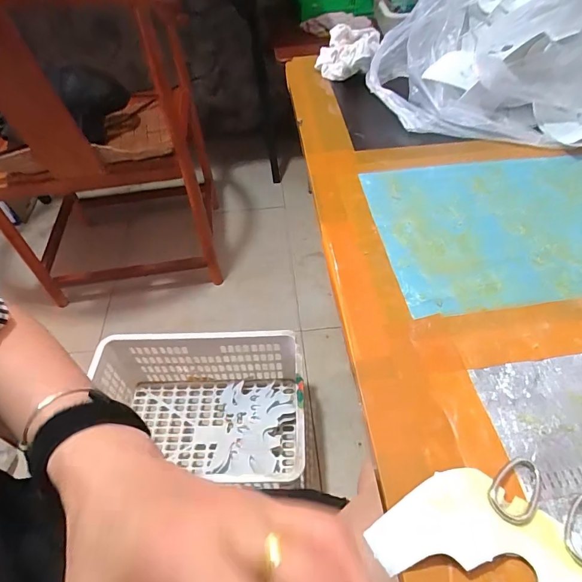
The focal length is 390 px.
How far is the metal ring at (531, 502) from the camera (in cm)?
19.4
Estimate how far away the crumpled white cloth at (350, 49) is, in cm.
52.6
